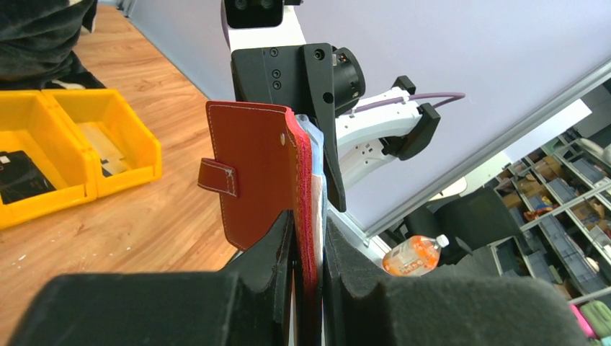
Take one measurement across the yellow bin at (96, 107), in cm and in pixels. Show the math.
Physical size ≈ 18.3 cm
Edge pixels: (85, 90), (137, 184)
Apparent size = √((137 − 85)² + (184 − 90)²) = 107 px
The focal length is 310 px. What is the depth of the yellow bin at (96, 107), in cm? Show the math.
Depth = focal length × physical size ÷ apparent size = 310 × 18.3 ÷ 107 = 53.0 cm
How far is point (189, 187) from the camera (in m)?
0.651
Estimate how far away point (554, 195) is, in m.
4.565
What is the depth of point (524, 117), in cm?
74.8
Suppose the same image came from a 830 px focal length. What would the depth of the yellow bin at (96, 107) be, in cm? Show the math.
Depth = focal length × physical size ÷ apparent size = 830 × 18.3 ÷ 107 = 142.0 cm
